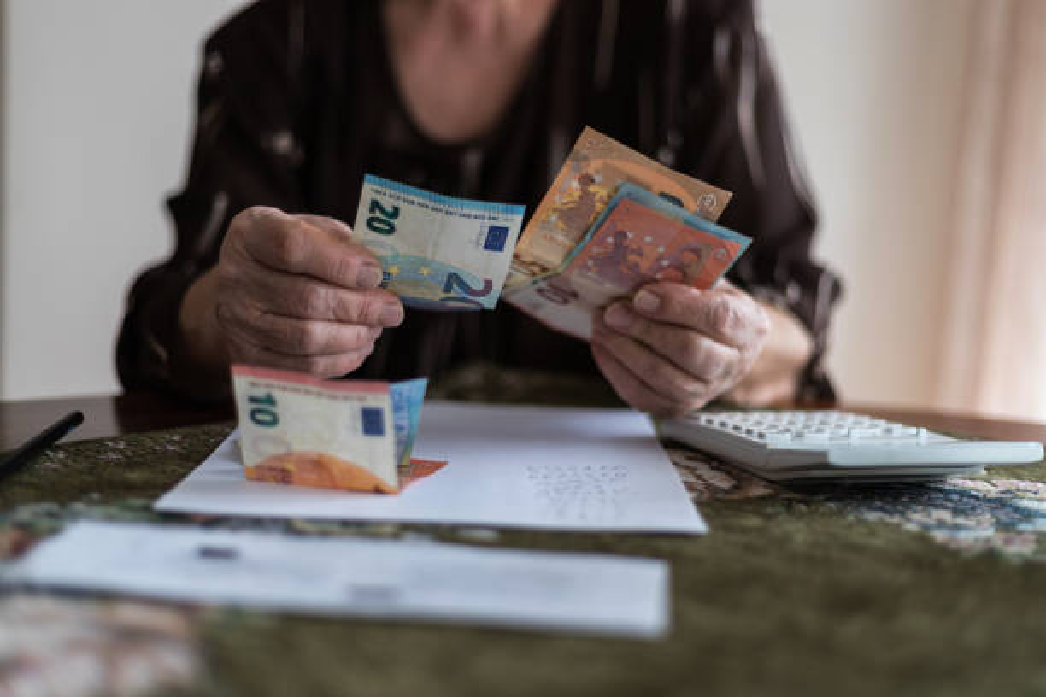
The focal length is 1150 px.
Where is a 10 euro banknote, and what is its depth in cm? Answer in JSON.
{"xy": [329, 429], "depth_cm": 55.2}
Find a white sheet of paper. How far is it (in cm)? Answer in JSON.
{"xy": [482, 474], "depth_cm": 60.5}
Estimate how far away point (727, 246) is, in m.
0.66
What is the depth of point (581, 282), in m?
0.70
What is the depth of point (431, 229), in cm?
61.7
